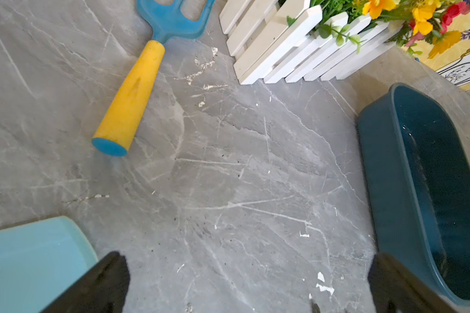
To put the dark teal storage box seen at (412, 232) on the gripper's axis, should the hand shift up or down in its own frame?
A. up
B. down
B. down
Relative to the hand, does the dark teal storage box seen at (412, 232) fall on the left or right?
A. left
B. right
B. right
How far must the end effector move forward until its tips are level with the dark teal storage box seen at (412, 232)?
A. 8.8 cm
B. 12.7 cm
B. 12.7 cm
